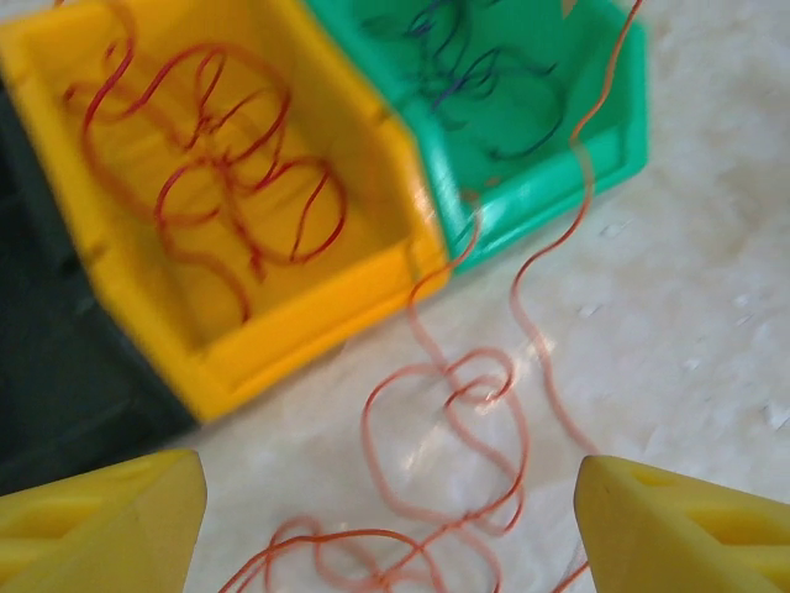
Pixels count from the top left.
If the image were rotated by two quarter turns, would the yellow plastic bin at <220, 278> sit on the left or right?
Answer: right
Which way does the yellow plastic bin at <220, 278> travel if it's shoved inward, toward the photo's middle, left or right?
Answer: right
